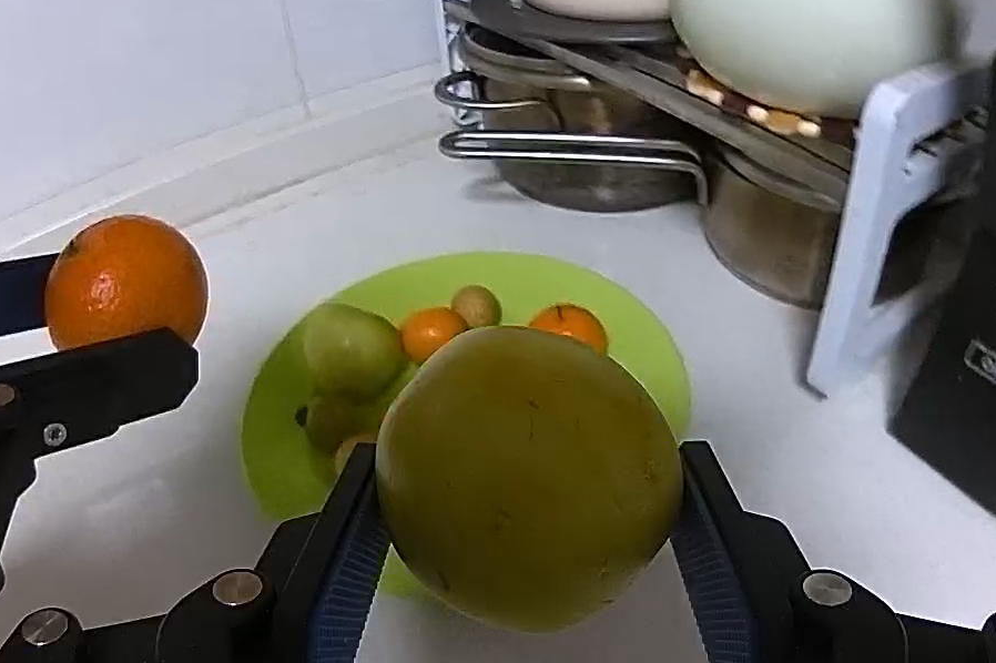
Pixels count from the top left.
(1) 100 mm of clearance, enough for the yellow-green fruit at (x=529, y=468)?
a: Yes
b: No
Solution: a
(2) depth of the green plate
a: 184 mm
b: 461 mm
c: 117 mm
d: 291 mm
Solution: d
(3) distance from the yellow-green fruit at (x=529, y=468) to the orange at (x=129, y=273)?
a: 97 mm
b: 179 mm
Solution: a
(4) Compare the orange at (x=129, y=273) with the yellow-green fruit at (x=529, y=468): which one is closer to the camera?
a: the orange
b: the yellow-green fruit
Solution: b
